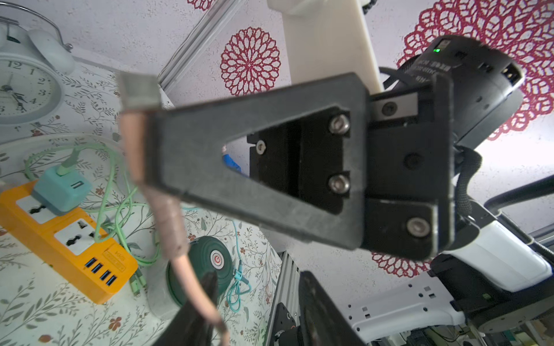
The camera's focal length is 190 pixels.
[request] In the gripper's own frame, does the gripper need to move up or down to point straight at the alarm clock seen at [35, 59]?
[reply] You'd move up.
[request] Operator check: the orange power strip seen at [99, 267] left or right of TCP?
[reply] Looks like left.
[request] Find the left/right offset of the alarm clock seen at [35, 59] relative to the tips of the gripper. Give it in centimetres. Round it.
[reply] About 26cm left.
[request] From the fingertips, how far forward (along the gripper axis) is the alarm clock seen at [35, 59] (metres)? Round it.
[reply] About 0.19m, forward only.
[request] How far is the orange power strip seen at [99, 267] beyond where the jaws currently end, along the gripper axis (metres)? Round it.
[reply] Roughly 0.10m ahead of the tips.
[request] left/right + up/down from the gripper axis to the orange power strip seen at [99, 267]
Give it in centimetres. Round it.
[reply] Shift 20cm left and 11cm down.
